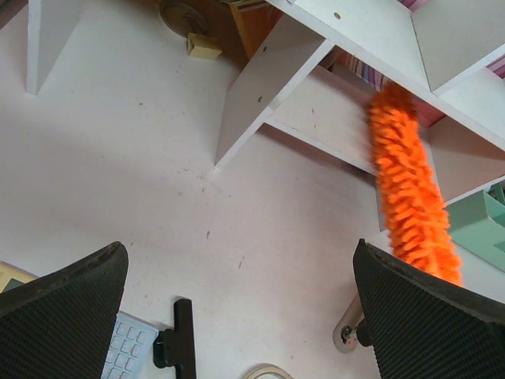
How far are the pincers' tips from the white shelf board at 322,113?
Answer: 14.7 in.
